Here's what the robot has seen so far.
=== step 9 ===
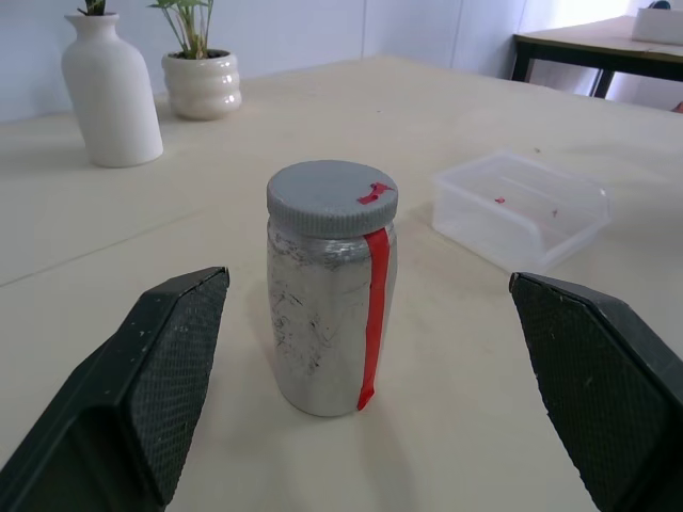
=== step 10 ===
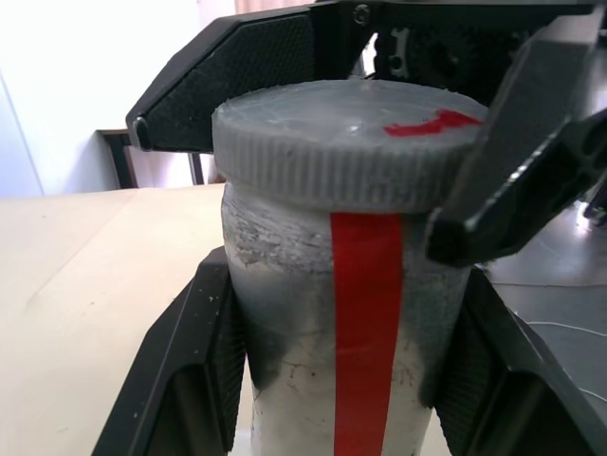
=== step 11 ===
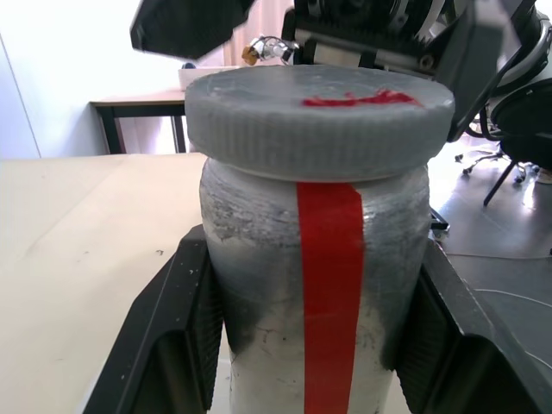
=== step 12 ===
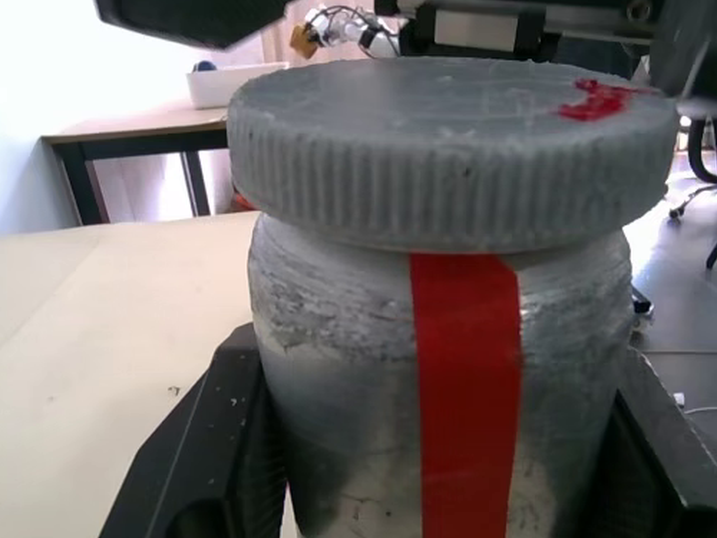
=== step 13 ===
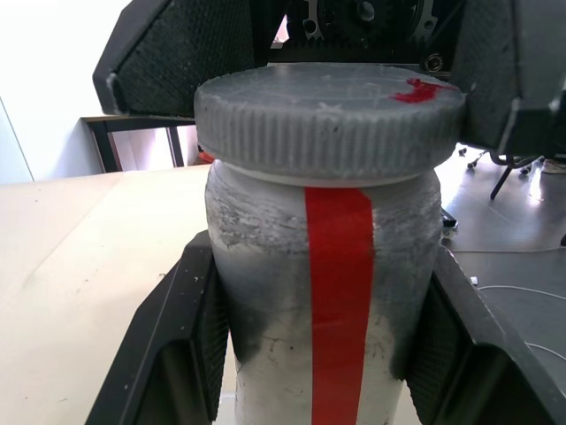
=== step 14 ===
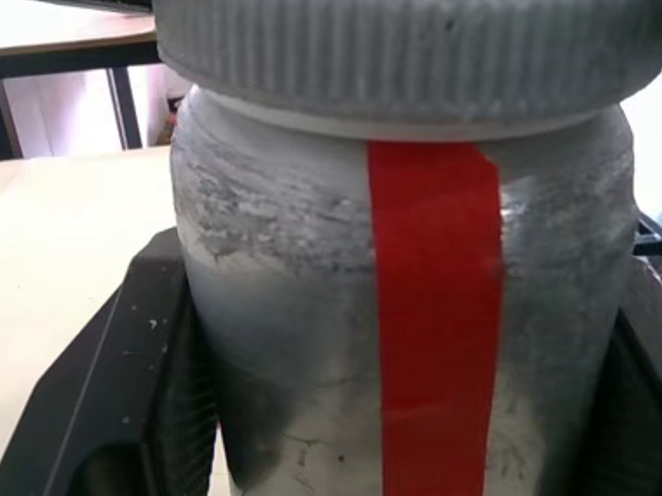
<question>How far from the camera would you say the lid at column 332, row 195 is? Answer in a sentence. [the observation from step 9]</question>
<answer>The z-distance from the camera to the lid at column 332, row 195 is 5.8 in.</answer>
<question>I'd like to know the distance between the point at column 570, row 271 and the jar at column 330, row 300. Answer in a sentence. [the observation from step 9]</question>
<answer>The jar at column 330, row 300 lies at a distance from the point at column 570, row 271 of about 8.4 in.</answer>
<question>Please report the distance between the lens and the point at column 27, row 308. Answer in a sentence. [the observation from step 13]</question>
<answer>The depth of the point at column 27, row 308 is 12.0 in.</answer>
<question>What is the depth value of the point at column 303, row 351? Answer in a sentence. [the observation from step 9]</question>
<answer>Relative to the camera, the point at column 303, row 351 sits at a depth of 6.8 in.</answer>
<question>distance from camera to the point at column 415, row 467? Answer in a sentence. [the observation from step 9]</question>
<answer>The point at column 415, row 467 has a depth from the camera of 6.8 in.</answer>
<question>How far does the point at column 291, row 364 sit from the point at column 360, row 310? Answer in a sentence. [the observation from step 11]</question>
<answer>Going straight from the point at column 360, row 310 to the point at column 291, row 364 covers 0.8 in.</answer>
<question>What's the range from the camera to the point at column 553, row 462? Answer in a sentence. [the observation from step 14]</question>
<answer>The distance from the camera to the point at column 553, row 462 comes out to 2.8 in.</answer>
